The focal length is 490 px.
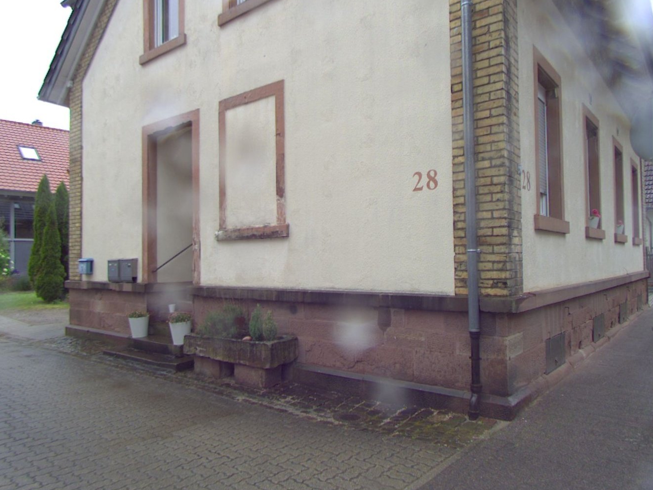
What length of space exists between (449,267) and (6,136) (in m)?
31.6

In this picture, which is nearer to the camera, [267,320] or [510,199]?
[510,199]

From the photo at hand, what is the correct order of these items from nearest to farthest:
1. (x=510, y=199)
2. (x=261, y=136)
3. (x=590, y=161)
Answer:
1. (x=510, y=199)
2. (x=261, y=136)
3. (x=590, y=161)

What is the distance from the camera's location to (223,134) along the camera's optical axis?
7372mm

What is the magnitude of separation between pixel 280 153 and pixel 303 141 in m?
0.37

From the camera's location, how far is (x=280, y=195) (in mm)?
6605

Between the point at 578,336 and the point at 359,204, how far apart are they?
3.72 m

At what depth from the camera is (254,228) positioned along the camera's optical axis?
6.86 m

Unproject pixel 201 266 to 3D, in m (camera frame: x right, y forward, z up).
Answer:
(-1.97, 7.64, -0.32)

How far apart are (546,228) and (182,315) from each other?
5218 mm

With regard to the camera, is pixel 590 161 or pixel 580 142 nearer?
pixel 580 142

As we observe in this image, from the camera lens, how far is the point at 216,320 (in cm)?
654

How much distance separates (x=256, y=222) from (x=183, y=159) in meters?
3.19

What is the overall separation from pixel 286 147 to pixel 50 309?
40.6 ft

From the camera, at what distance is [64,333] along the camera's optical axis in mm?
10324

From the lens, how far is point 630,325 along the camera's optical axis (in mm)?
10460

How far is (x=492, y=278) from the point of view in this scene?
4869 millimetres

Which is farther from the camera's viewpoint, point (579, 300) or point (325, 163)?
point (579, 300)

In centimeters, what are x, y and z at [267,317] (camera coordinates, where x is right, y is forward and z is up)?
(-78, 633, -90)

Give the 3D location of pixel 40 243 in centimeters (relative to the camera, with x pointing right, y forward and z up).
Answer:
(-1004, 1667, 4)

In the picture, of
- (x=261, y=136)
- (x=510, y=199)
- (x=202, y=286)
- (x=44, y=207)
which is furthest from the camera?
(x=44, y=207)

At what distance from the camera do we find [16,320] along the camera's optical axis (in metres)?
12.8

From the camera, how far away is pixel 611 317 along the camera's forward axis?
9014 mm
